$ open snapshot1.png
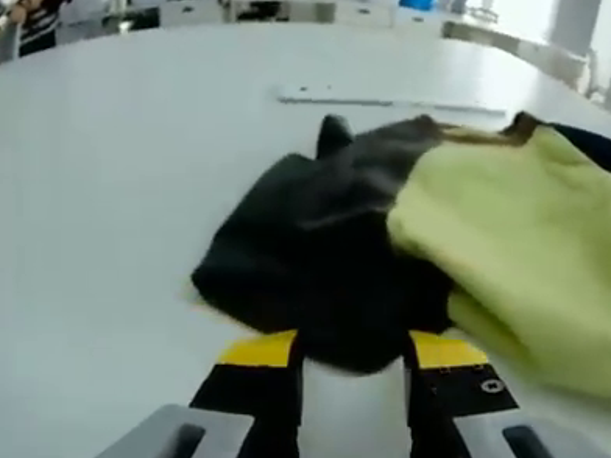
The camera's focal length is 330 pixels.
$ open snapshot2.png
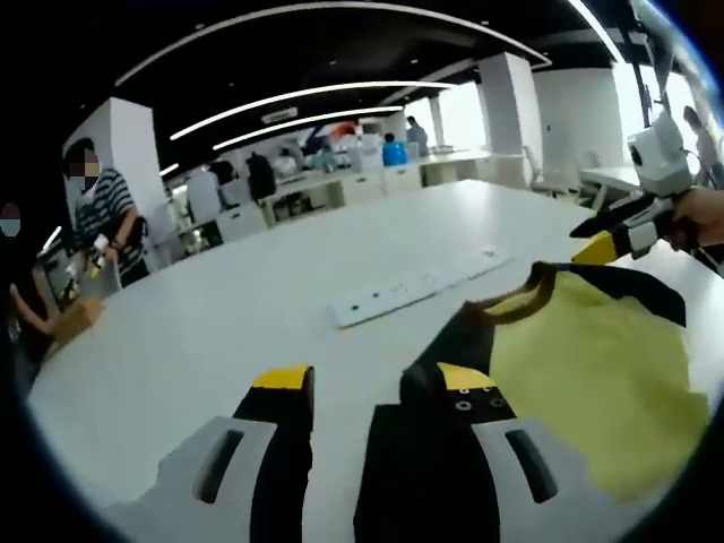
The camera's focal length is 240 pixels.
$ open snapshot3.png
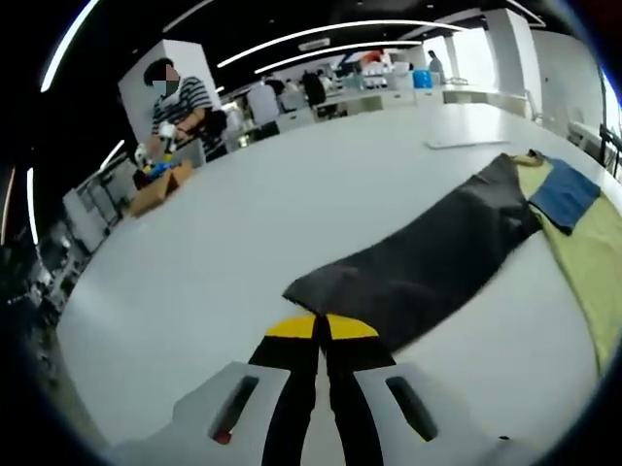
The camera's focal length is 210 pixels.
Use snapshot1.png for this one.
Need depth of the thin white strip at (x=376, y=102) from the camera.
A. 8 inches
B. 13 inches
B.
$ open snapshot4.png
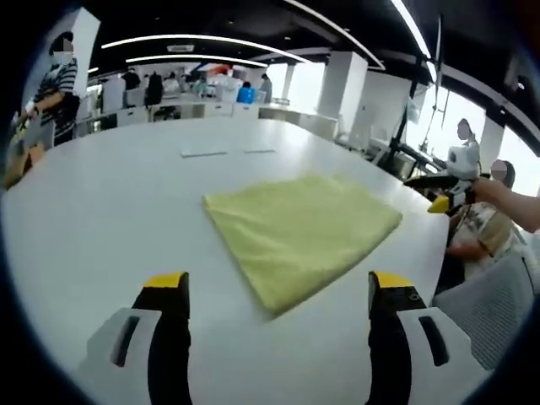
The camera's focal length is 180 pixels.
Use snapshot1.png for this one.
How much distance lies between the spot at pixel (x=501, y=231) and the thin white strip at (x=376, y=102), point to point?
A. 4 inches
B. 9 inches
B.
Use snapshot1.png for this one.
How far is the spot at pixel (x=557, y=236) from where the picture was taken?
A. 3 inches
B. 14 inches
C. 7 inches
C.
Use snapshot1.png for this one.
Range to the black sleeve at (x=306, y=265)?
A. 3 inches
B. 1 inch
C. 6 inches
C.
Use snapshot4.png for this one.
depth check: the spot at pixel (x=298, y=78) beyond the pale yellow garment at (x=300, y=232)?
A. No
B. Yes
B.
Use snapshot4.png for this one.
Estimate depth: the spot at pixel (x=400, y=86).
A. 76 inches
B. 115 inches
B.
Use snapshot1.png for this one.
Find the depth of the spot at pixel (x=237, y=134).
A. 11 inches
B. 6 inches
A.
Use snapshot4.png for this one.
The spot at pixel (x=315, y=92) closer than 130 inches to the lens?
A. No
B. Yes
A.
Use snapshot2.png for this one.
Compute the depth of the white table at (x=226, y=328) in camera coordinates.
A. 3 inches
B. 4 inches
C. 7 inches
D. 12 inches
D.
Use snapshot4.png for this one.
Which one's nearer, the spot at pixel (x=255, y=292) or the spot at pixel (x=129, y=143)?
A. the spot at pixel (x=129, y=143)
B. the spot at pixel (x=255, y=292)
B.
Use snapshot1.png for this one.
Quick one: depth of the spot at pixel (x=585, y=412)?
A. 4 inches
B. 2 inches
A.
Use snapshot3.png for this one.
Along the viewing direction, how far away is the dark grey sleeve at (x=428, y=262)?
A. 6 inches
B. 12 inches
A.
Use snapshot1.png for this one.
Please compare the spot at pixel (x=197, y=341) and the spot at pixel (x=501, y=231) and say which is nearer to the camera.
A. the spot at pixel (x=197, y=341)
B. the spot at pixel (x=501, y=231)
A.
